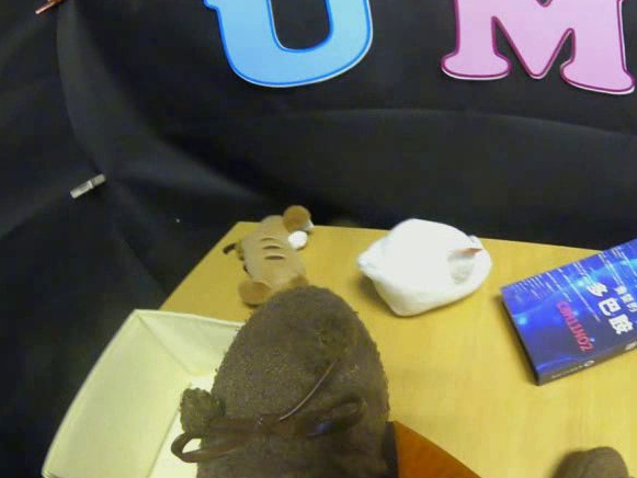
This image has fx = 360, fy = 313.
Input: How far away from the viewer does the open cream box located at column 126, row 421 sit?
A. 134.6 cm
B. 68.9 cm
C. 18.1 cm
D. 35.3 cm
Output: D
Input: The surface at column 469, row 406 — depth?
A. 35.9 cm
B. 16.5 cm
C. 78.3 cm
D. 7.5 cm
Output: A
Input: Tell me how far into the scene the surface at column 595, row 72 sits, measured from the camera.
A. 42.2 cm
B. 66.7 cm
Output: A
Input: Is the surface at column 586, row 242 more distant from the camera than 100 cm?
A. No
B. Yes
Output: A
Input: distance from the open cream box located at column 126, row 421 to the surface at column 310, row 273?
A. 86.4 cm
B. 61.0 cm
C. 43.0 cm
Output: C
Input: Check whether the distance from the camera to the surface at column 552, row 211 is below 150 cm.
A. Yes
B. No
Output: A
